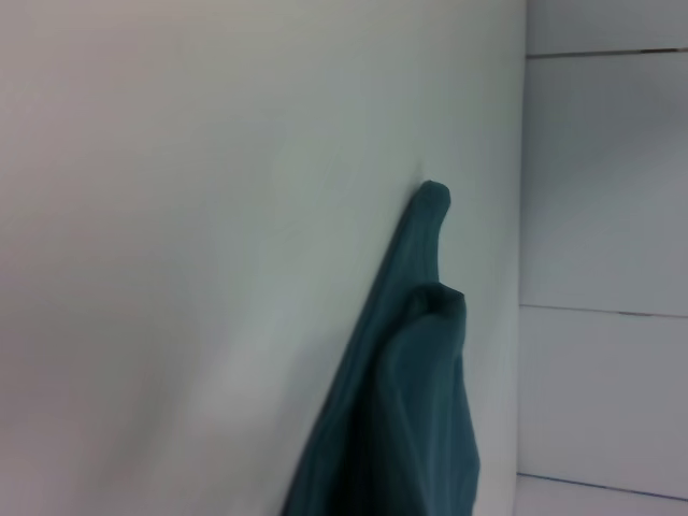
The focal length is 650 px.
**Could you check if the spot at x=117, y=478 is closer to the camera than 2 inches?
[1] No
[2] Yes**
1

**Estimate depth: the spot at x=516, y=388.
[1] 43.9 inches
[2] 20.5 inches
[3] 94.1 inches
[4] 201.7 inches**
1

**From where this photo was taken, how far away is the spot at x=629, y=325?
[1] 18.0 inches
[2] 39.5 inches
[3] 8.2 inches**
2

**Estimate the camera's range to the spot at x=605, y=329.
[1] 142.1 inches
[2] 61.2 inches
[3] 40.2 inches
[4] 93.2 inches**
3

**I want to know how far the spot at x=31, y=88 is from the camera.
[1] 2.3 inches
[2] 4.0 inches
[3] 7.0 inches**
2

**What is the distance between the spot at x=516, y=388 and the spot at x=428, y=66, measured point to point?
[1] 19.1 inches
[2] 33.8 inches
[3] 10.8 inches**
2

